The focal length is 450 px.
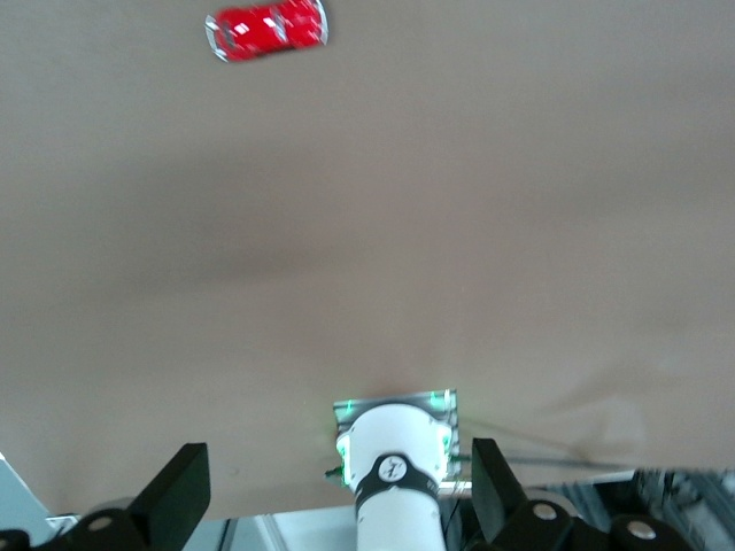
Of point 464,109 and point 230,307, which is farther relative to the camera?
point 230,307

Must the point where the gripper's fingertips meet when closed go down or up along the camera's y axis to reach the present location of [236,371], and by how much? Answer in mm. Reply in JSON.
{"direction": "down", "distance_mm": 75}

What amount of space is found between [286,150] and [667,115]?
43.4cm

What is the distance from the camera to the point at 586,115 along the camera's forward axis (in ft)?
1.628

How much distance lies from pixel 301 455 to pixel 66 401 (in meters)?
0.383

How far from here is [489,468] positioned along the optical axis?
0.127 meters

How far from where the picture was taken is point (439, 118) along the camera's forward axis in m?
0.496

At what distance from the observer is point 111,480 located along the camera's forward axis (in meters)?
0.788

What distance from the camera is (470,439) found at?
751 mm

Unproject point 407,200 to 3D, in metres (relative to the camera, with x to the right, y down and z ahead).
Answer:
(0.044, -0.097, 0.542)

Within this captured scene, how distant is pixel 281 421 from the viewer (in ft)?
2.371

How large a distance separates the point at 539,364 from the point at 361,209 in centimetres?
36.4

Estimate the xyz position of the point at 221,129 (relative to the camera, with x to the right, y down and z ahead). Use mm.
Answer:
(-169, -171, 499)

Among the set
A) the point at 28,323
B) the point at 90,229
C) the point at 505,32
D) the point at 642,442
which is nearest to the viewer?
the point at 505,32

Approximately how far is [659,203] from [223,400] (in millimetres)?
671

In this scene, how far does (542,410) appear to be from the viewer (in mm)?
719

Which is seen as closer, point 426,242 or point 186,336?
point 426,242

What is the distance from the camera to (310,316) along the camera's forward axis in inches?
24.48

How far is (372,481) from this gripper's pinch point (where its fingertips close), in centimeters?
49.8

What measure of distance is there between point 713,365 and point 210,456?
0.824 m

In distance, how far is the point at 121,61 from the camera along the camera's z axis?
0.463m

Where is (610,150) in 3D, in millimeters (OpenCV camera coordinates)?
(279, -151, 516)

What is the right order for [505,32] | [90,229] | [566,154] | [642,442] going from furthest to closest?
[642,442] > [90,229] > [566,154] > [505,32]

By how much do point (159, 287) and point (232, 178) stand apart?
7.52 inches

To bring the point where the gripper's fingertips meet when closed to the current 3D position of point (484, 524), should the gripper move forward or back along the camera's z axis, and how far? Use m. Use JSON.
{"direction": "back", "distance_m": 0.033}

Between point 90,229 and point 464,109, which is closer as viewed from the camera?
point 464,109

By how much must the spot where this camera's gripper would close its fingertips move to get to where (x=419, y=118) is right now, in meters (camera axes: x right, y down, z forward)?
(0.065, -0.243, 0.332)
